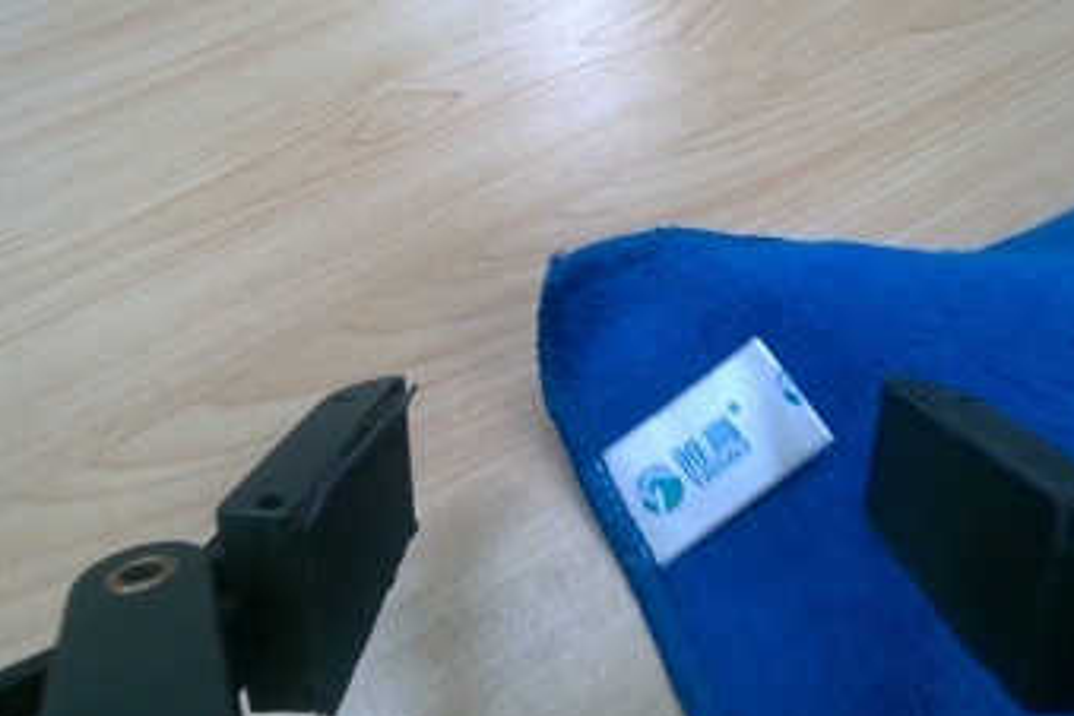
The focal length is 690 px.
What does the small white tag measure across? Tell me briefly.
Close to 2.4 centimeters.
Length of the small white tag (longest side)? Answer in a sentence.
It measures roughly 3.6 centimeters.
